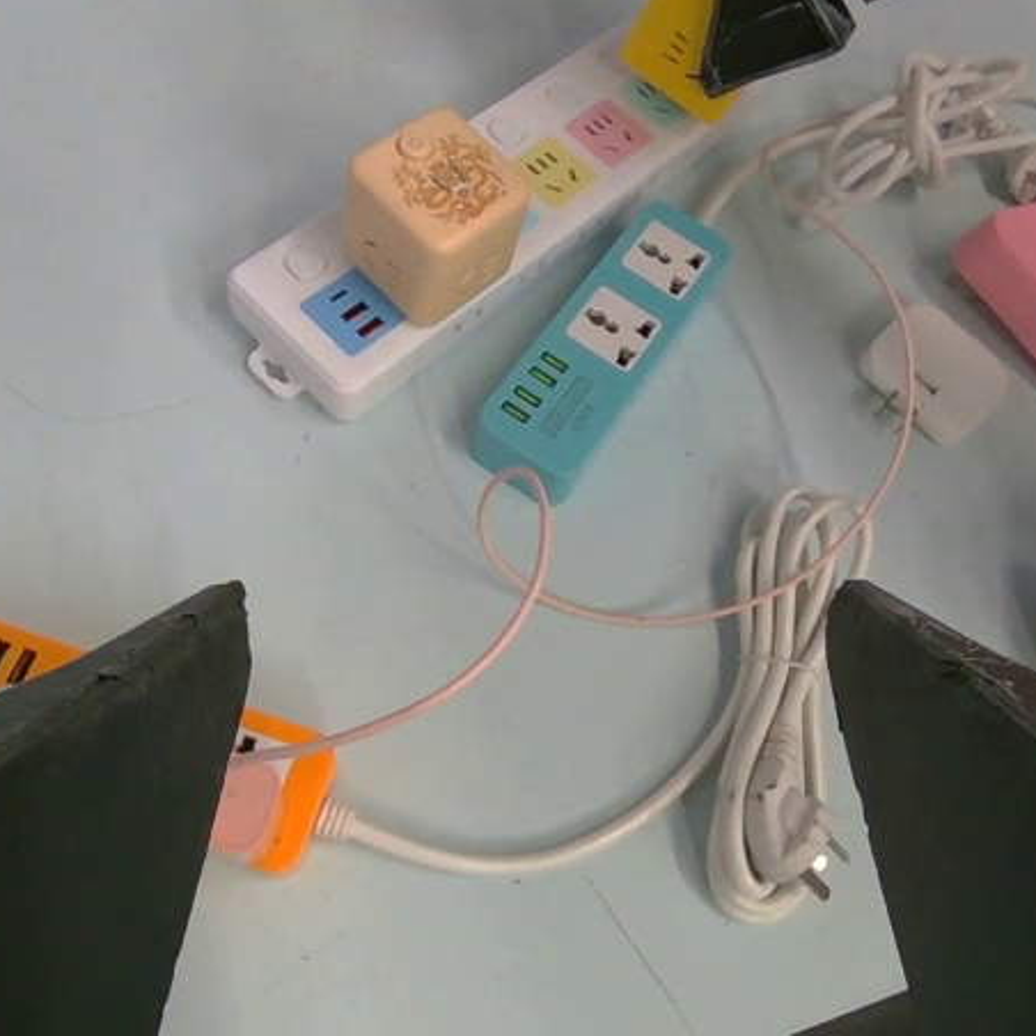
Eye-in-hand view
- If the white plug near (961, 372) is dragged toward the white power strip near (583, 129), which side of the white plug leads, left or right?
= left
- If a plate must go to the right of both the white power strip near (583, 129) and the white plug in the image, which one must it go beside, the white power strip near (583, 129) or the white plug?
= the white plug
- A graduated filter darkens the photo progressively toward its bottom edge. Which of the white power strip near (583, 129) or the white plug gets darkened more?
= the white plug
